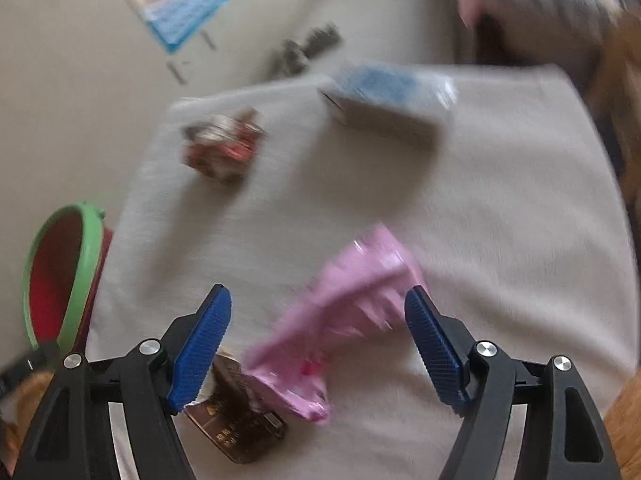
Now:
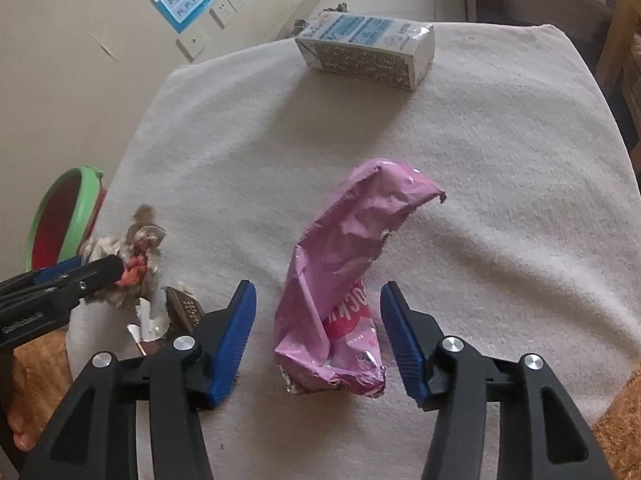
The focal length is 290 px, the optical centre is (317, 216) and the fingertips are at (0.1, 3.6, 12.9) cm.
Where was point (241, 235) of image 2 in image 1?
[277, 297]
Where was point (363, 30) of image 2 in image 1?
[393, 89]
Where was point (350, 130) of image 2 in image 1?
[379, 194]
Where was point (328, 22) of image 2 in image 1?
[355, 76]
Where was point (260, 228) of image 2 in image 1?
[296, 291]
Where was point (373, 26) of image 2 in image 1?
[401, 85]
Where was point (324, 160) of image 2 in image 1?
[352, 223]
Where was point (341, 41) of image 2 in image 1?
[374, 101]
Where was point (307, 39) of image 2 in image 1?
[337, 95]
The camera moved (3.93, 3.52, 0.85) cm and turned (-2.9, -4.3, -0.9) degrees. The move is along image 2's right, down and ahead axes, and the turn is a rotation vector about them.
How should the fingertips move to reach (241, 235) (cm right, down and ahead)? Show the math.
Match in image 1: (277, 297)
Lens distortion: small
Corrected for the turn = (277, 297) rotated by (2.9, 4.3, 0.9) degrees = (298, 280)
Disparity in x = 298 - 241 = 57 px
Pixels from centre = 298 - 317 = -19 px
Depth = (focal length × move right - pixels from centre × move ahead) / disparity = (290 × 3.93 - (-19) × 0.85) / 57 = (1139.7 - (-16.15)) / 57 = 1155.85 / 57 = 20.3 cm
Right of the camera ≈ -5.5 cm
Down from the camera ≈ 1.3 cm
Offset = (right, down, depth) - fingertips = (-5.5, 1.3, 20.3) - (0.1, 3.6, 12.9) = (-5.6, -2.3, 7.4) cm
Between the fingers? no
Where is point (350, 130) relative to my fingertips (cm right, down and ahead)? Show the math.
Match in image 1: (379, 194)
Lens distortion: small
Corrected for the turn = (379, 194) rotated by (2.9, 4.3, 0.9) degrees = (403, 180)
Disparity in x = 403 - 350 = 53 px
Pixels from centre = 403 - 317 = 86 px
Depth = (focal length × move right - pixels from centre × move ahead) / disparity = (290 × 3.93 - 86 × 0.85) / 53 = (1139.7 - 73.1) / 53 = 1066.6 / 53 = 20.1 cm
Right of the camera ≈ 2.4 cm
Down from the camera ≈ -6.2 cm
Offset = (right, down, depth) - fingertips = (2.4, -6.2, 20.1) - (0.1, 3.6, 12.9) = (2.3, -9.8, 7.2) cm
Between the fingers? no
